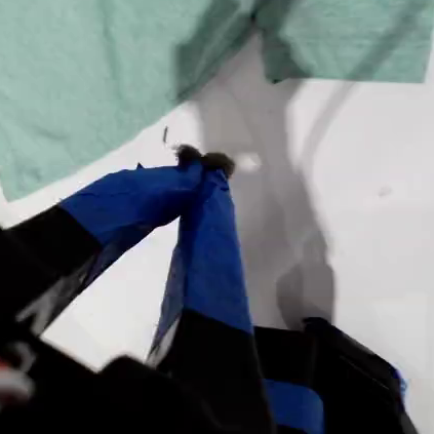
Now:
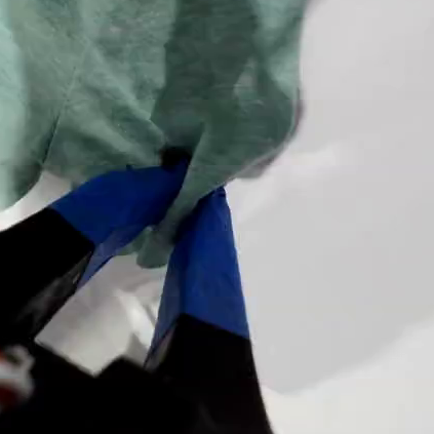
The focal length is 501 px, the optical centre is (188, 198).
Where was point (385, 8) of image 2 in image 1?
out of view
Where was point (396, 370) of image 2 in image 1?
out of view
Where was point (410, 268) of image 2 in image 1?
out of view
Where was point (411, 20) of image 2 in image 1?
out of view
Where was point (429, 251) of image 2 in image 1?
out of view
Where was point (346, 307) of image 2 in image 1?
out of view
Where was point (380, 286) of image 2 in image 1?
out of view
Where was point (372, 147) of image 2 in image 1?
out of view
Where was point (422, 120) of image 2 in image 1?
out of view
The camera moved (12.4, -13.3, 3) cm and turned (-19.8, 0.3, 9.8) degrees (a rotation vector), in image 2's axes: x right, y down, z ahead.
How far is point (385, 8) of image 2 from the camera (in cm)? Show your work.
In image 1: out of view, so can't triangulate
Depth ≈ 15.7 cm
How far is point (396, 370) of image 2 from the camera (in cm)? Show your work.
In image 1: out of view, so can't triangulate
Depth ≈ 27.7 cm
